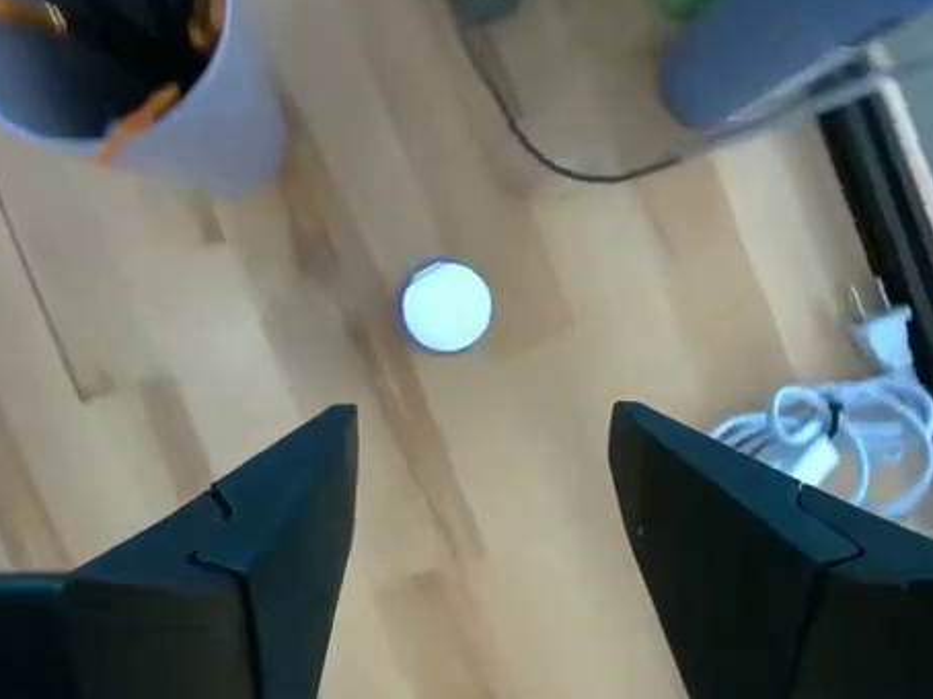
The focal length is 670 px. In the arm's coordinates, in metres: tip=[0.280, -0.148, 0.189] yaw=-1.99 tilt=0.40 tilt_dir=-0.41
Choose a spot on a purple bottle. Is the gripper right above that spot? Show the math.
Purple bottle: at (798, 9)
Spot straight below the gripper: (460, 383)
Gap right in the image ≈ 0.100 m
Gap up in the image ≈ 0.119 m
Image right, in the arm's axes = (cos(yaw), sin(yaw)) = (cos(-1.99), sin(-1.99)) = (-0.407, -0.913)
Image up, in the arm's axes = (-sin(yaw), cos(yaw)) = (0.913, -0.407)
Move = gap right · image right + gap up · image up = 0.100 · (-0.407, -0.913) + 0.119 · (0.913, -0.407) = (0.068, -0.140) m
Goal = tip + move = (0.280, -0.148) + (0.068, -0.140) = (0.348, -0.288) m
Length of the move = √(0.068² + (-0.140)²) = 0.156 m
Lined up (within 0.02 m)? 0.156 ≥ 0.02, so no
